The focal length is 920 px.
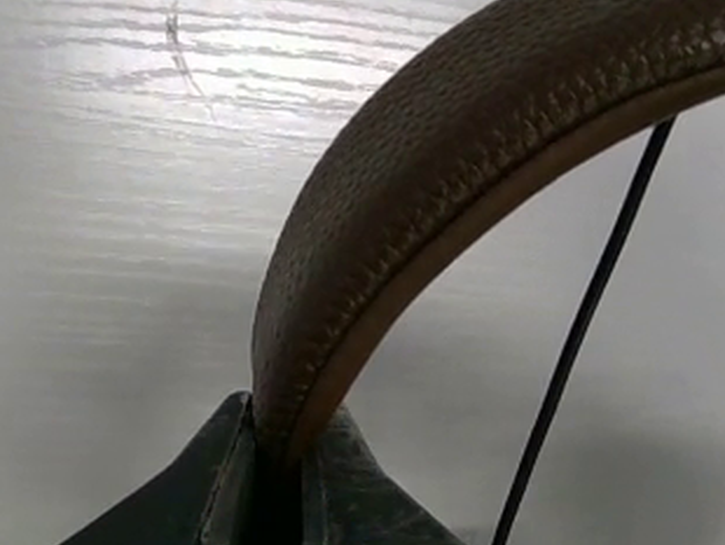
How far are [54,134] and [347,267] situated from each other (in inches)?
4.39

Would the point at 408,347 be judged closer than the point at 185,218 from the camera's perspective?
No

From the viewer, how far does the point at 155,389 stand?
0.651 ft

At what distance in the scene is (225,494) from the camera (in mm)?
97

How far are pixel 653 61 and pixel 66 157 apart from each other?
0.135 m

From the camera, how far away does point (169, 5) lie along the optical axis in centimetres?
20.6

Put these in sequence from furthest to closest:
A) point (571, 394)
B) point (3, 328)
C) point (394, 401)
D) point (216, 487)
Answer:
point (571, 394)
point (394, 401)
point (3, 328)
point (216, 487)

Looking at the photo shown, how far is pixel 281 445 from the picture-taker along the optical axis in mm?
114

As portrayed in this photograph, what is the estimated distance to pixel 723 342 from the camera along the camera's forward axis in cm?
26.4

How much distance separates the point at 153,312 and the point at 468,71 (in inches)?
4.38

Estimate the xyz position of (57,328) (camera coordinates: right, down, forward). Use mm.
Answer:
(-65, 12, 191)

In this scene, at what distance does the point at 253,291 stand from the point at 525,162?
119 millimetres

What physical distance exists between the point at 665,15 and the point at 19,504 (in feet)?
0.505

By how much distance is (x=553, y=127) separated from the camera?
9.9 centimetres

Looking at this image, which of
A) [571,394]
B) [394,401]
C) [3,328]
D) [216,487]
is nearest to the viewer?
[216,487]

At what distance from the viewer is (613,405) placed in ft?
0.812

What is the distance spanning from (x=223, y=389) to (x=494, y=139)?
0.396 ft

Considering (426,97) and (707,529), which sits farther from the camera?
(707,529)

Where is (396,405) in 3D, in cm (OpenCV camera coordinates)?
(0.8, 3.2, 22.1)

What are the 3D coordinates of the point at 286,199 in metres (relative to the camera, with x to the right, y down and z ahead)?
(-0.018, -0.017, 0.214)

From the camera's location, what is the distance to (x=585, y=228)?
0.247 m

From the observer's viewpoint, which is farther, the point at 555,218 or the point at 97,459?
the point at 555,218

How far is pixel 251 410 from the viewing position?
0.131m
